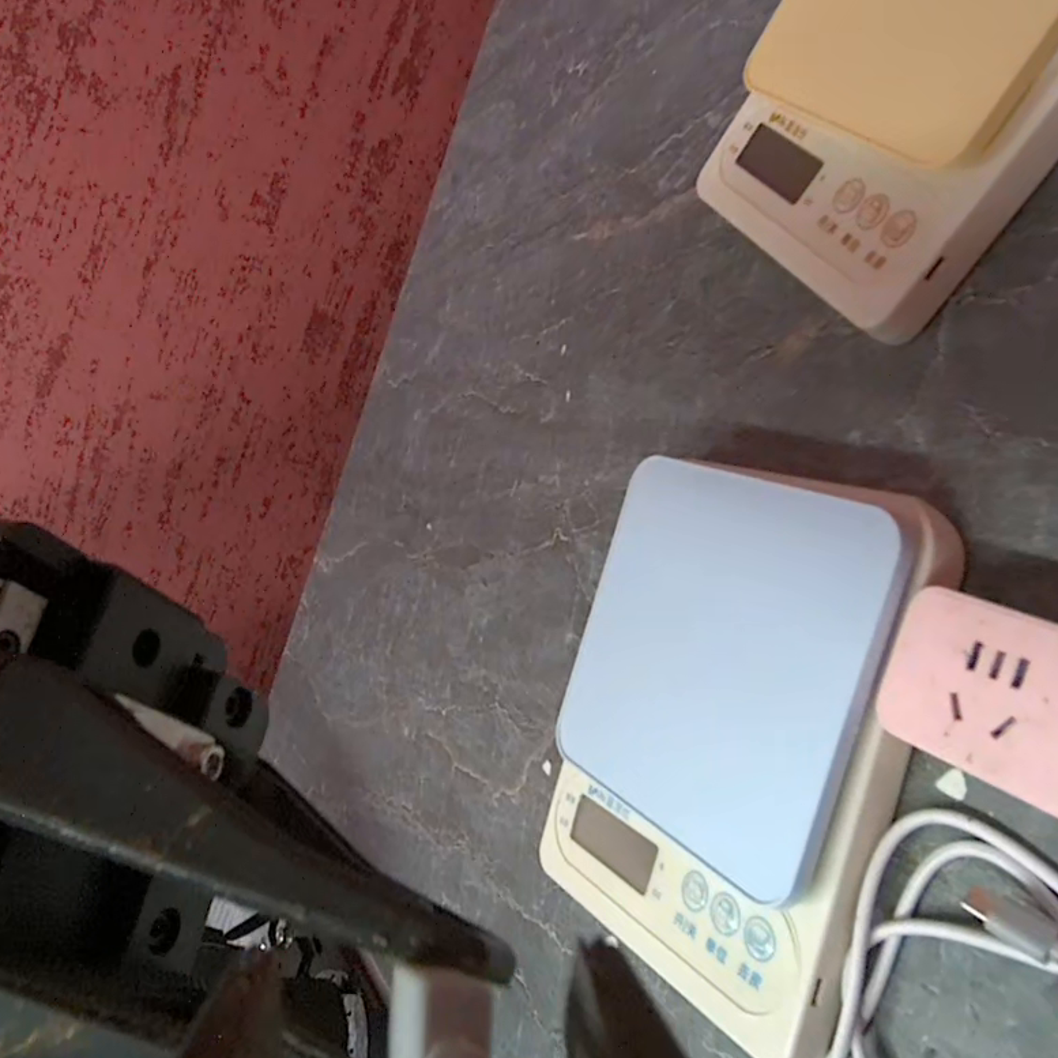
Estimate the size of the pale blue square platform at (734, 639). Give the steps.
True size ~ 12.4 cm
Endpoints: (672, 835), (785, 483)
Size in pixels = sqrt((785 - 672)**2 + (835 - 483)**2) = 370 px
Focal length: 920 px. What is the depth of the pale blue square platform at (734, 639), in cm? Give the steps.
Distance from the camera = focal length * true size / size in pixels = 920 * 12.4 / 370 = 30.8 cm
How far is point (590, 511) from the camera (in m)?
0.46
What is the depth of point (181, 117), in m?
0.67
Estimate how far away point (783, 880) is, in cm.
28.8
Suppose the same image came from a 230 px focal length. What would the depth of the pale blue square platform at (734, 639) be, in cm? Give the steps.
Distance from the camera = focal length * true size / size in pixels = 230 * 12.4 / 370 = 7.7 cm
